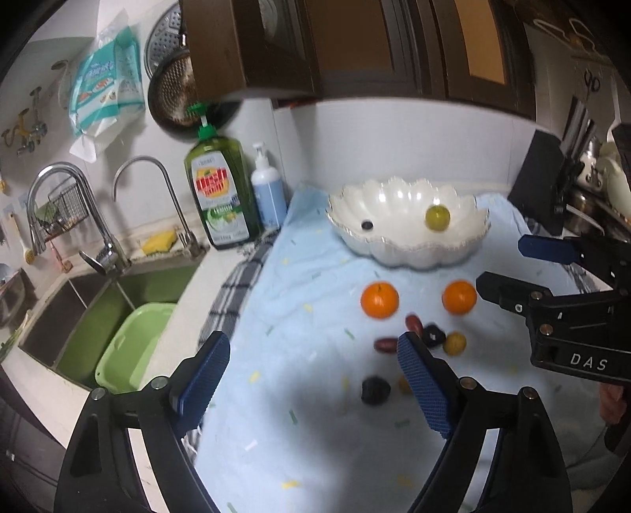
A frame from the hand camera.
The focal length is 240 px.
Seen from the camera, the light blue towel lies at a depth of 19.4cm.
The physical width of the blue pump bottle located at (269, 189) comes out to 6.0cm.
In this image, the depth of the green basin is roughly 48.7cm.
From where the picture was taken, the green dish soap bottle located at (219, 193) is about 40.1cm away.
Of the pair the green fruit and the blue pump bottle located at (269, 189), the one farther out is the blue pump bottle.
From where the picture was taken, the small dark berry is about 43.3cm away.
